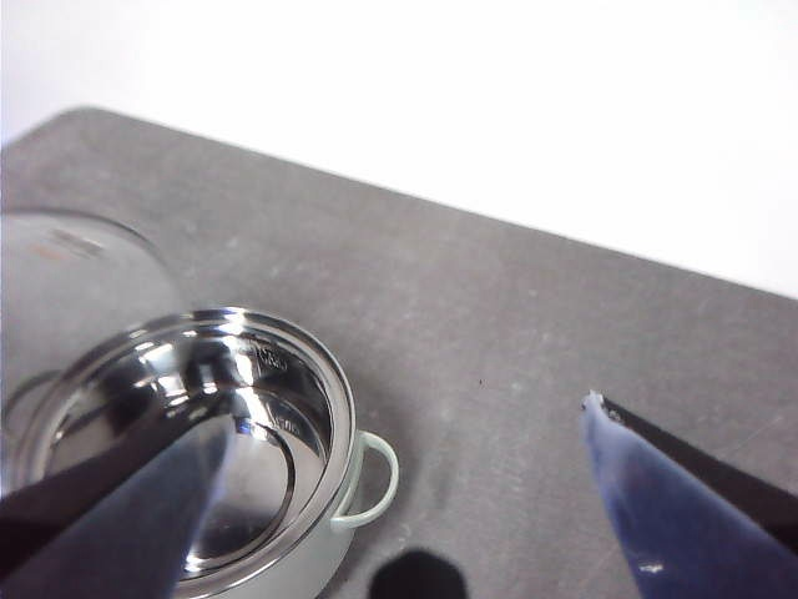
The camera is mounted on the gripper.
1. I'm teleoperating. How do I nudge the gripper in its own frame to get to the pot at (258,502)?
127 mm to the left, then 264 mm down, then 270 mm forward
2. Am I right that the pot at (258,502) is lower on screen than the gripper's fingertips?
Yep
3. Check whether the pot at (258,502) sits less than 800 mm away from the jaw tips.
Yep
